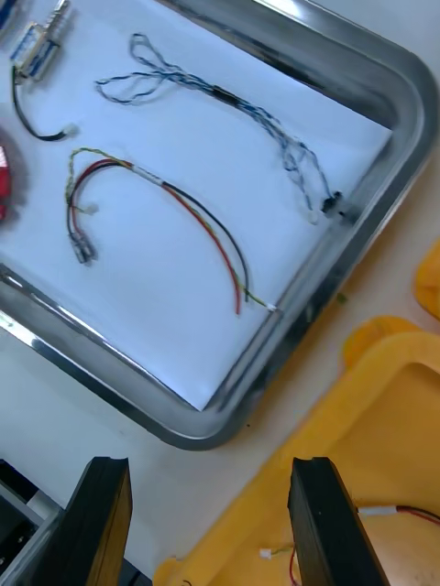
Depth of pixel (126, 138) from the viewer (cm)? About 23.9 cm
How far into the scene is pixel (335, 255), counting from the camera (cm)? About 19.9 cm
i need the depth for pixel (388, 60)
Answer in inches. About 6.8 in
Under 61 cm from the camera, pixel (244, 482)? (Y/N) Y
